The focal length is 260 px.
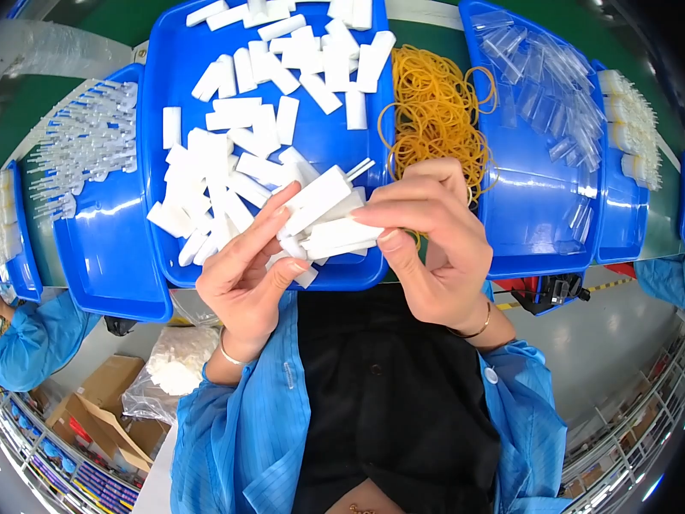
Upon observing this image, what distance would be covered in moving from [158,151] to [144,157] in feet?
0.058

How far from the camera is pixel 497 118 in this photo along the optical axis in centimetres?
22.2

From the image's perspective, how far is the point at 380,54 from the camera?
0.570 feet

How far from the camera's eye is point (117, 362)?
1.144 metres

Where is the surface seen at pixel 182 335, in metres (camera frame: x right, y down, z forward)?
(-0.755, 0.376, 1.041)

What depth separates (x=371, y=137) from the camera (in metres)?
0.228

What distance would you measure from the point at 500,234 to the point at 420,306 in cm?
20.7

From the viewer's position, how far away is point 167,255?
0.244 meters

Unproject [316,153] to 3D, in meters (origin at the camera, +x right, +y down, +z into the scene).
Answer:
(-0.023, -0.098, 0.234)

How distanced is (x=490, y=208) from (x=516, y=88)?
15.1 centimetres

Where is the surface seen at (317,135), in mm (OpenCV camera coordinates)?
(-22, -114, 227)

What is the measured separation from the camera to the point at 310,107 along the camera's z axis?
0.709ft

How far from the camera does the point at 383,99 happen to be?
7.73 inches

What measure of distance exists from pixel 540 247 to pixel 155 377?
1422mm

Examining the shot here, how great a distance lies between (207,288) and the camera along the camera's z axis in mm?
166

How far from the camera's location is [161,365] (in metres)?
0.896

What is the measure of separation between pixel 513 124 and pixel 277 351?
34.3 cm

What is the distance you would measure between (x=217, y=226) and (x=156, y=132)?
0.403 feet
